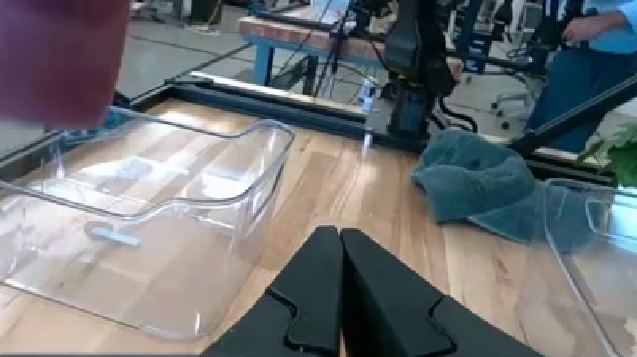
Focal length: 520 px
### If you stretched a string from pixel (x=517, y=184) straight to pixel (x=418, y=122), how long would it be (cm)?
Looks like 19.1 centimeters.

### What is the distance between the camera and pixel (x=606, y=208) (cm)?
It's about 59.9 centimeters away.

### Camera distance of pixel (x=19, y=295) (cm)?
It's about 34.0 centimeters away.

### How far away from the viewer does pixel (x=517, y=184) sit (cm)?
Pixel (x=517, y=184) sits about 60.9 centimeters away.

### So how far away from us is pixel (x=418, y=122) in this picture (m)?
I'd say 0.755 meters.

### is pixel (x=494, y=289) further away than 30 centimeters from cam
Yes.

